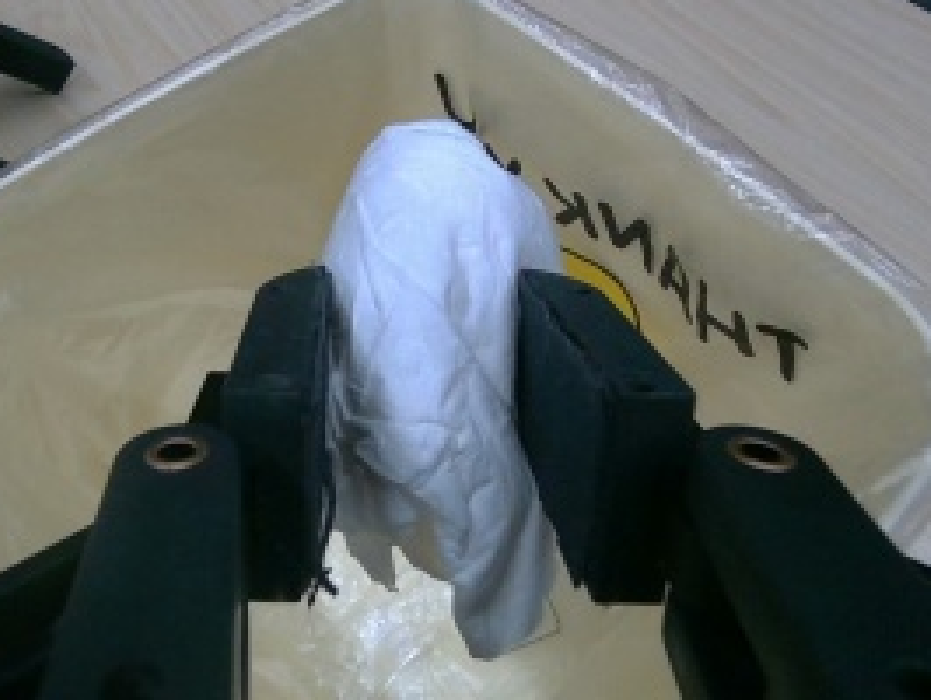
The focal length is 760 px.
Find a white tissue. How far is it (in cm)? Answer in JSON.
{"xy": [442, 225], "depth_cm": 10.0}
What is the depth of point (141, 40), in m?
0.41
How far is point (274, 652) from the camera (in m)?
0.24
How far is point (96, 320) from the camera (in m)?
0.20
